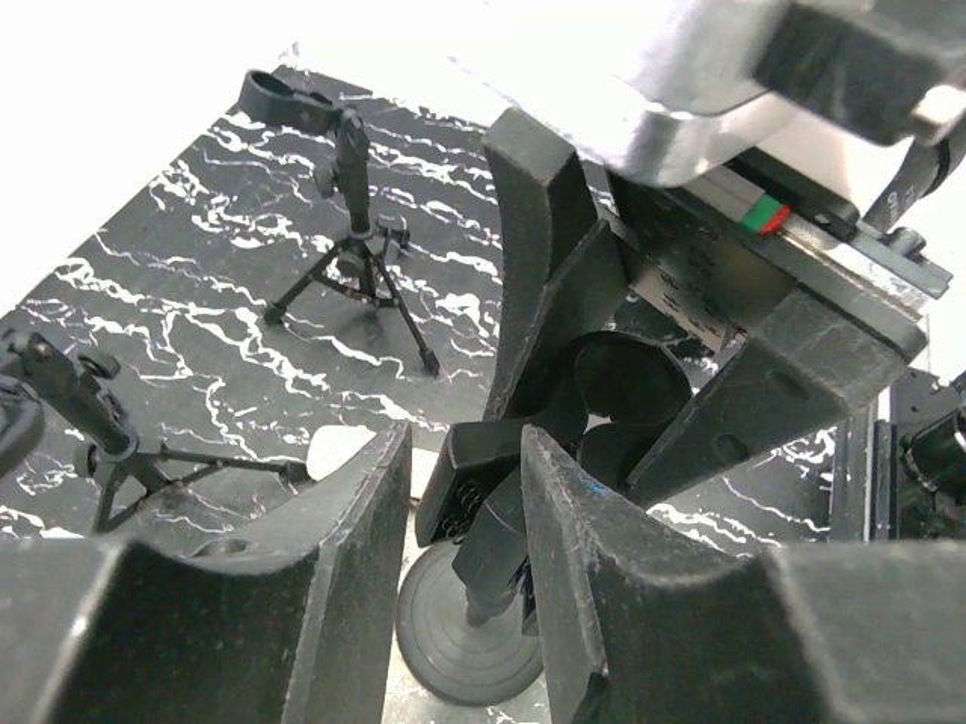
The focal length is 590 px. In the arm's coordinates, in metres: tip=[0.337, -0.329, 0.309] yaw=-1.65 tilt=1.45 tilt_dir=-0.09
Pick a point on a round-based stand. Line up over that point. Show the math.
Round-based stand: pixel (471, 664)
Going straight down, the gripper lands at: (464, 438)
Gap right in the picture ≈ 0.028 m
Gap up in the picture ≈ -0.020 m
Picture right, in the arm's axes = (cos(yaw), sin(yaw)) = (cos(-1.65), sin(-1.65)) = (-0.079, -0.997)
Picture up, in the arm's axes = (-sin(yaw), cos(yaw)) = (0.997, -0.079)
Move = gap right × picture right + gap up × picture up = 0.028 × (-0.079, -0.997) + (-0.020) × (0.997, -0.079) = (-0.022, -0.026) m
Goal = tip + move = (0.337, -0.329) + (-0.022, -0.026) = (0.315, -0.355) m
Distance to move = √((-0.022)² + (-0.026)²) = 0.034 m
Lined up before the move (within 0.02 m)? 0.034 ≥ 0.02, so no
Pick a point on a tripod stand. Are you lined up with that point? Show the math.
Tripod stand: pixel (273, 104)
Going straight down, the gripper lands at: (464, 438)
Gap right in the picture ≈ -0.104 m
Gap up in the picture ≈ 0.240 m
Picture right, in the arm's axes = (cos(yaw), sin(yaw)) = (cos(-1.65), sin(-1.65)) = (-0.079, -0.997)
Picture up, in the arm's axes = (-sin(yaw), cos(yaw)) = (0.997, -0.079)
Move = gap right × picture right + gap up × picture up = -0.104 × (-0.079, -0.997) + 0.240 × (0.997, -0.079) = (0.247, 0.085) m
Goal = tip + move = (0.337, -0.329) + (0.247, 0.085) = (0.584, -0.244) m
Distance to move = √(0.247² + 0.085²) = 0.261 m
Lined up (within 0.02 m)? 0.261 ≥ 0.02, so no
